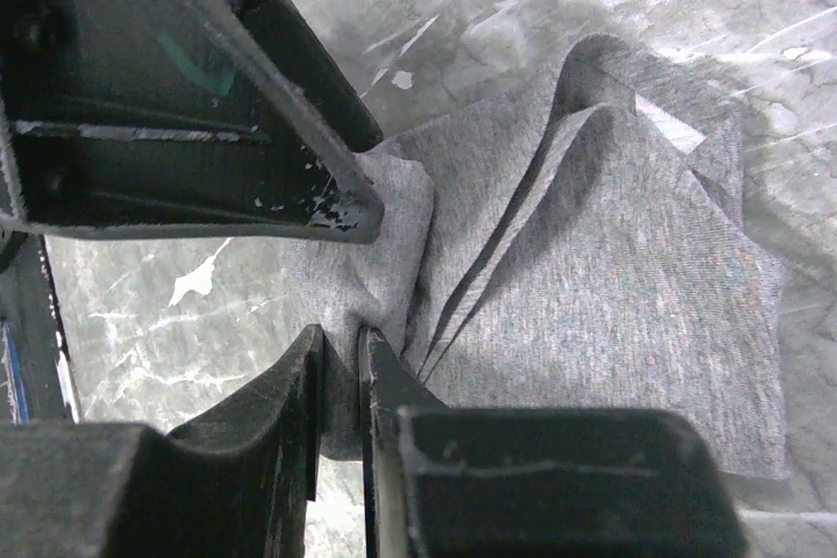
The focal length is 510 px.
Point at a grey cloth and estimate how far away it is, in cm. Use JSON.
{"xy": [564, 281], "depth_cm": 13.6}
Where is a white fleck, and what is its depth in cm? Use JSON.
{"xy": [198, 281], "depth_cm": 23.3}
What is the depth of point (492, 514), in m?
0.030
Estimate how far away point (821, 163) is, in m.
0.108
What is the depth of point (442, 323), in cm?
15.4
